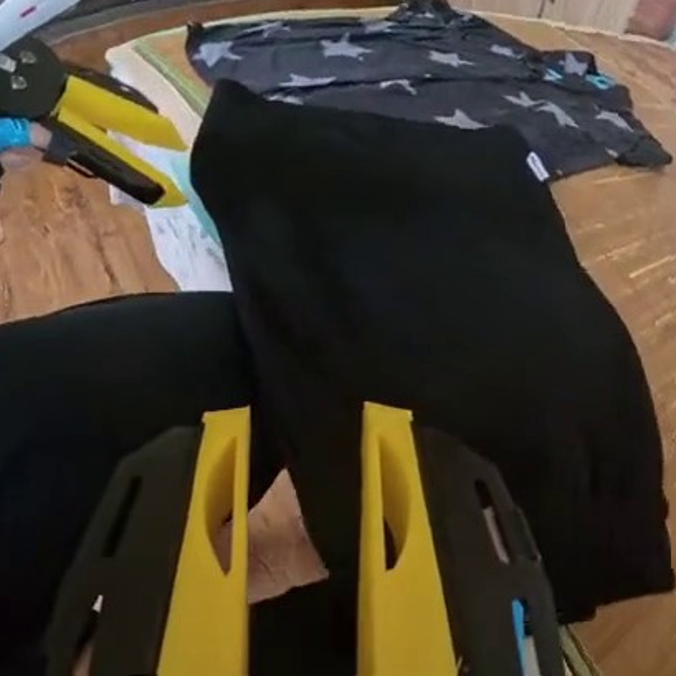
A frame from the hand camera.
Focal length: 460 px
the spot at (28, 666) z-depth: 182 millimetres
which farther the spot at (612, 321) or the spot at (397, 605): the spot at (612, 321)
the spot at (589, 415) camera range: 273 millimetres
the spot at (90, 32) distance to camera: 2320 millimetres
distance between the spot at (605, 232) and the spot at (90, 32): 3123 millimetres
sensor-to-spot at (83, 496) distance: 230 millimetres
